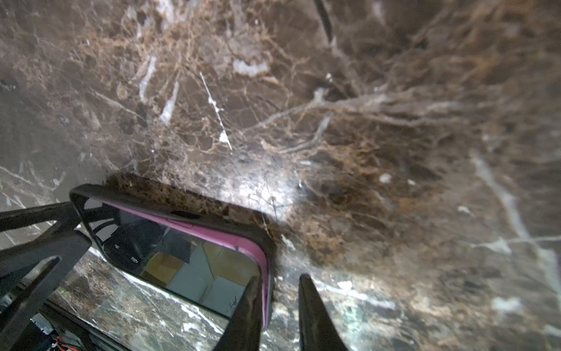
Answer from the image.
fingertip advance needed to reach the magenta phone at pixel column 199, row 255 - 3.3cm.
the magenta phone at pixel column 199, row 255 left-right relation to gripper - Left.
